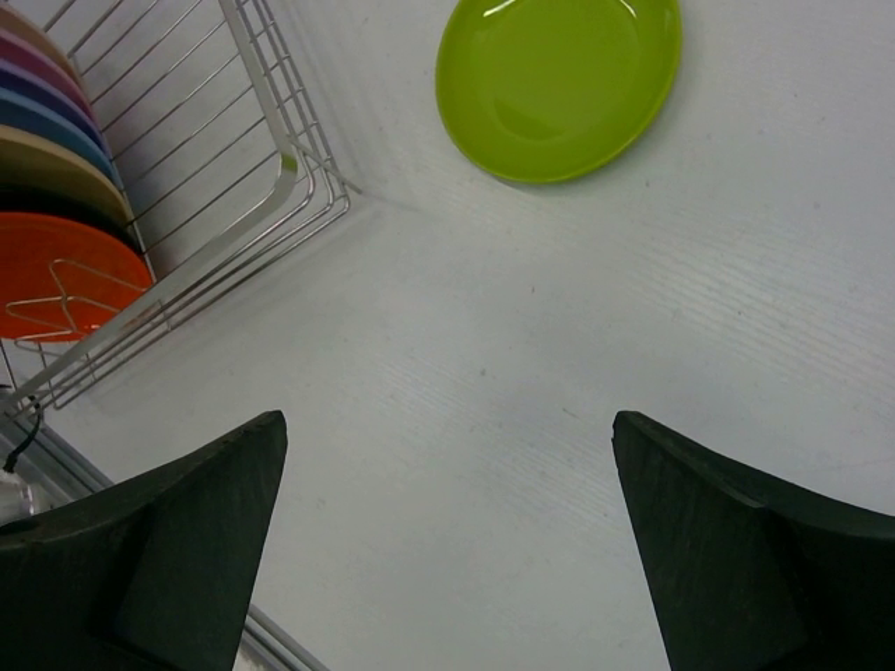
- If someone looks at a mirrored copy of this photo, which side, right or left, should they search for the orange plate at pixel x=42, y=245?
- Right
- When adding a border on one side to centre the rack at pixel x=228, y=168, which side is left without a border, left or right?
- Right
